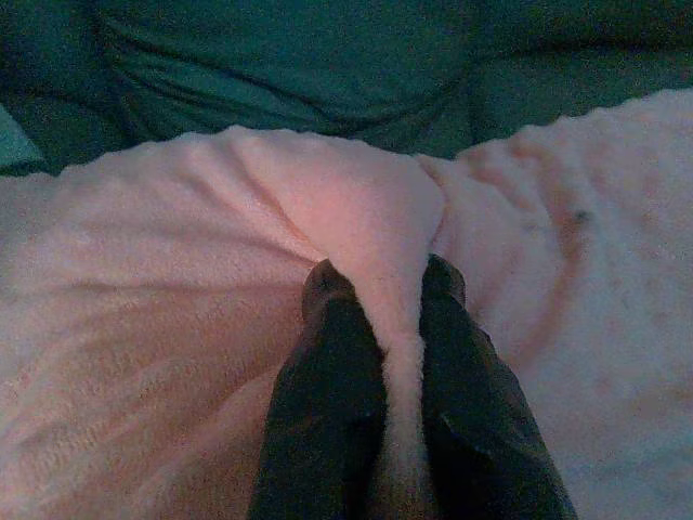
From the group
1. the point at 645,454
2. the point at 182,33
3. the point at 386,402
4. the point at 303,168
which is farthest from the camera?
the point at 182,33

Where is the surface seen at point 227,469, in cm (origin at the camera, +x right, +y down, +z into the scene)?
(-2.1, 3.5, 7.4)

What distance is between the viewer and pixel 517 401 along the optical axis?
0.200ft

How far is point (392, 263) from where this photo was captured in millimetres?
74

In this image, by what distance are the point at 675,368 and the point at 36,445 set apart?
0.132 meters

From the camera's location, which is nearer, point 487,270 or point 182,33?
point 487,270

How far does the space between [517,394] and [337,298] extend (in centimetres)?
3.0

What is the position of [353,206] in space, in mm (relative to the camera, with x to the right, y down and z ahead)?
(1, -11, 88)

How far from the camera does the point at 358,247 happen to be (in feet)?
0.261

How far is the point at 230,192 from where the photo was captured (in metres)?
0.120

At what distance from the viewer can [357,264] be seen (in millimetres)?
77

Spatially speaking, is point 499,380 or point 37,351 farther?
point 37,351

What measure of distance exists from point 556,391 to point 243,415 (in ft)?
0.204

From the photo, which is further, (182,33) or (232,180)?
(182,33)

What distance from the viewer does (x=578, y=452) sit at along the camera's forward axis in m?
0.084

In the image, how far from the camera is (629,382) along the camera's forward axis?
9.5 cm

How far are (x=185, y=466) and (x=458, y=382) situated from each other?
0.049 metres

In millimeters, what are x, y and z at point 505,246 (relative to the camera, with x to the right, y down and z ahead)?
(41, -4, 117)

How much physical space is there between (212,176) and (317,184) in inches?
1.52

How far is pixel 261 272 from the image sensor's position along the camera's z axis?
10.9 cm

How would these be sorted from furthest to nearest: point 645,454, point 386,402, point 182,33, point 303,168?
point 182,33 > point 303,168 > point 645,454 > point 386,402

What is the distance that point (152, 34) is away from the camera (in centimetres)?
47.3

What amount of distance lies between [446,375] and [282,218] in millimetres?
66
